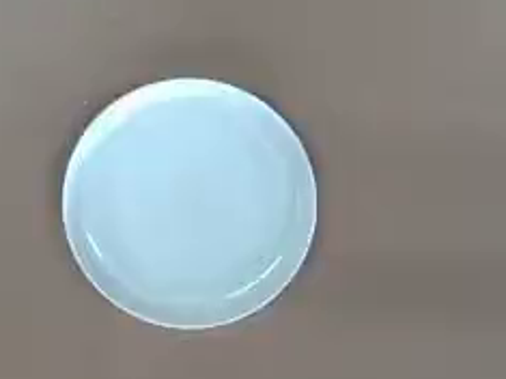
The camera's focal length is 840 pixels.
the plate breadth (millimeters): 185
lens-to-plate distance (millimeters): 618
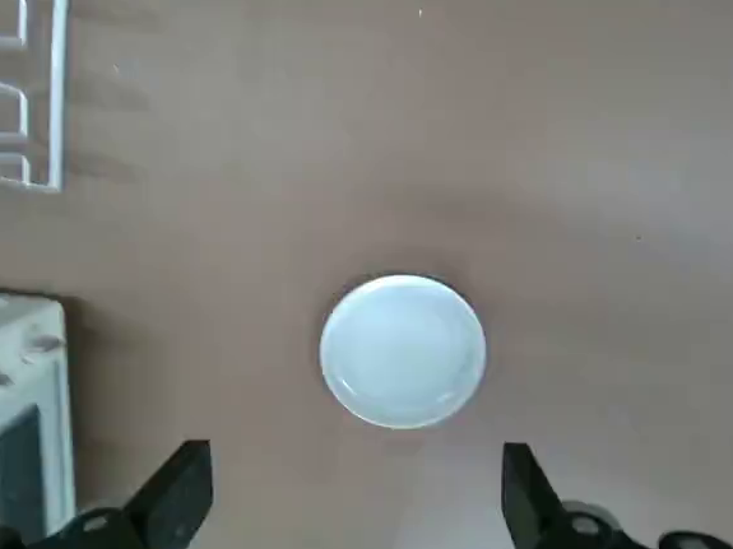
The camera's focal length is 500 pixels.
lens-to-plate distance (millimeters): 571
